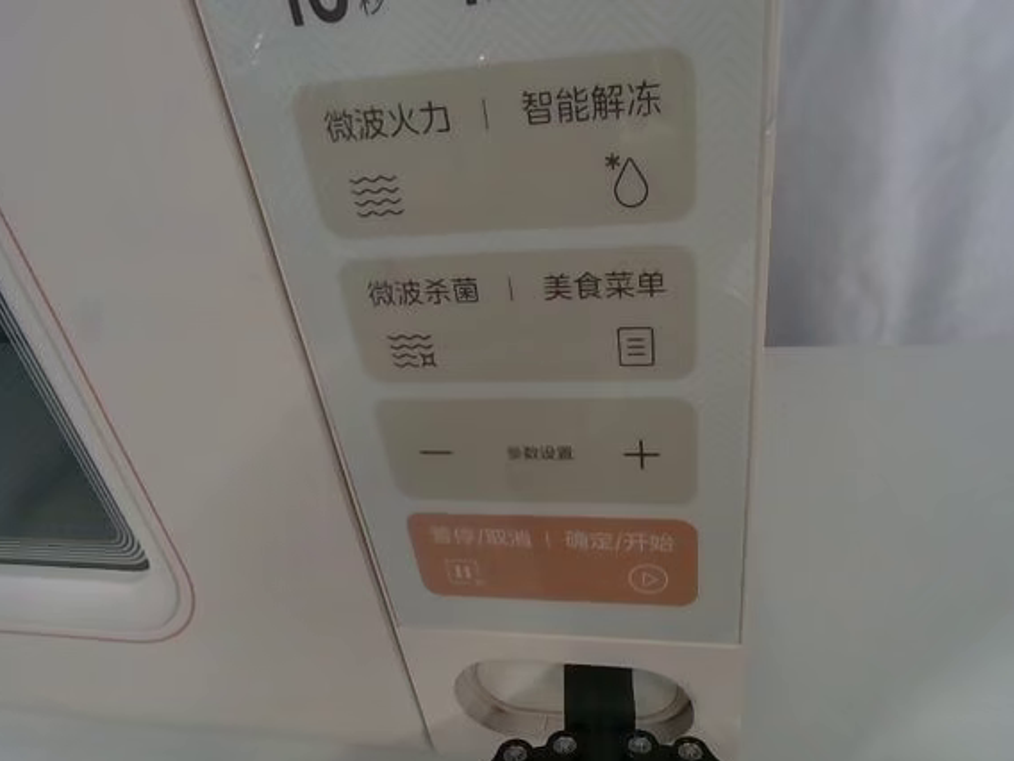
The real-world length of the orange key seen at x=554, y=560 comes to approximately 6 cm.
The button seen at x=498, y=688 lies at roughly 17 cm from the camera.
